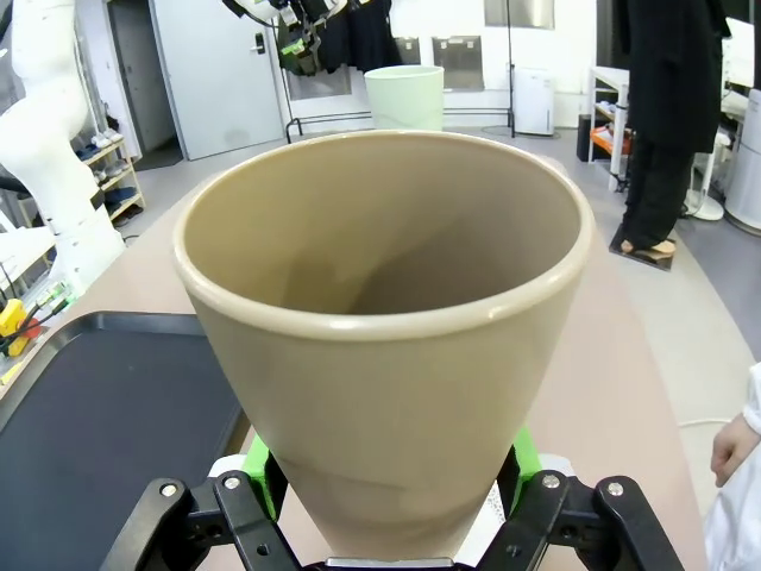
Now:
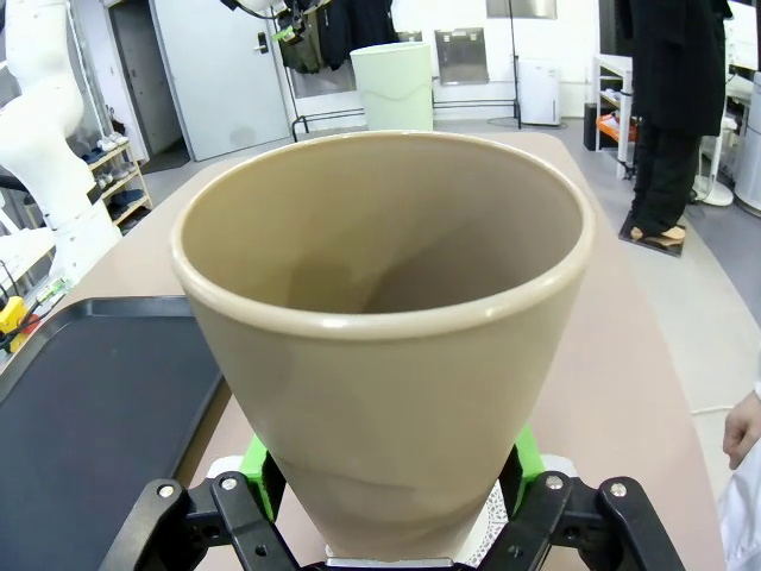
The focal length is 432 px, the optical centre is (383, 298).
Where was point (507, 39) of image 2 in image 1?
[504, 48]
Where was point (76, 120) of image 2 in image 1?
[81, 123]
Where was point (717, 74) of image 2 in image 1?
[713, 91]
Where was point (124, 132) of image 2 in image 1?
[117, 129]
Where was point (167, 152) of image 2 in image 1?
[159, 150]
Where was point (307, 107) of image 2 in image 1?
[302, 110]
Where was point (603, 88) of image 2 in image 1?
[598, 100]
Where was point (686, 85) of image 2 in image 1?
[682, 102]
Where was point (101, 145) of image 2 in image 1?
[95, 142]
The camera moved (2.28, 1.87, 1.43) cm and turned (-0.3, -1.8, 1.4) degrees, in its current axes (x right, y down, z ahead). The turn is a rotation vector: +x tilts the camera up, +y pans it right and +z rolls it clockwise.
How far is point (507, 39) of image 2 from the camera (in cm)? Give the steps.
Same point in image 1: (504, 48)
Lens distortion: too large to triangulate
Depth ≈ 308.9 cm
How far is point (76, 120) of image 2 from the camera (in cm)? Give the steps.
Same point in image 1: (81, 123)
Lens distortion: too large to triangulate
Depth ≈ 56.9 cm
